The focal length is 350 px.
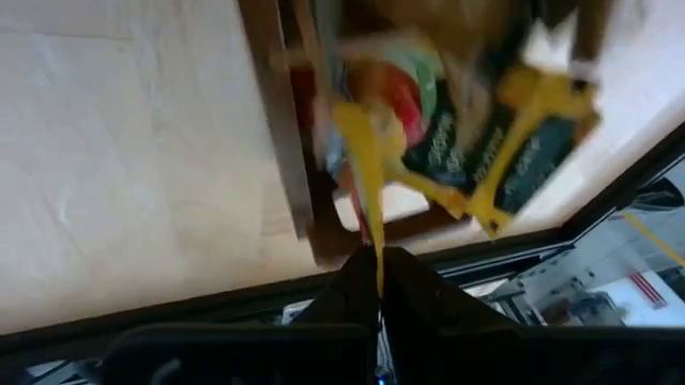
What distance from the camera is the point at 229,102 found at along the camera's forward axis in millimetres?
141

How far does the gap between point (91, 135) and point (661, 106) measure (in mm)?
357

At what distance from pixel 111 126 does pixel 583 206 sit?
414 mm

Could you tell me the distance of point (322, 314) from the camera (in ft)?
0.202

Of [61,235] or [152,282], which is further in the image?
[152,282]

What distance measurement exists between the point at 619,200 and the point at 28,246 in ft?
1.484

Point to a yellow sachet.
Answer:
(362, 160)

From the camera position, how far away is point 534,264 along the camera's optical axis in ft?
1.314

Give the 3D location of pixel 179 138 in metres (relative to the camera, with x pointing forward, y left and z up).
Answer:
(0.147, 0.071, 0.024)

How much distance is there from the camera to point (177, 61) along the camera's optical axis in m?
0.122

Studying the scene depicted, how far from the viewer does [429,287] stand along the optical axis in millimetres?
73

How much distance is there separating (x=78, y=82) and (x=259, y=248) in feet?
0.473

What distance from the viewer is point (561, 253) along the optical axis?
39.3cm

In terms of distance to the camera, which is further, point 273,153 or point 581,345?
point 273,153

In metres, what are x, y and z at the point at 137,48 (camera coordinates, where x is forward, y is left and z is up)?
(0.115, 0.069, 0.049)

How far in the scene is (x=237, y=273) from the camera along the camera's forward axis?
252 millimetres

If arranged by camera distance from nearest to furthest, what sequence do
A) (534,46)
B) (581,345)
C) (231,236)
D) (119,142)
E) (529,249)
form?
1. (581,345)
2. (119,142)
3. (534,46)
4. (231,236)
5. (529,249)

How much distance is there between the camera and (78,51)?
0.361 ft
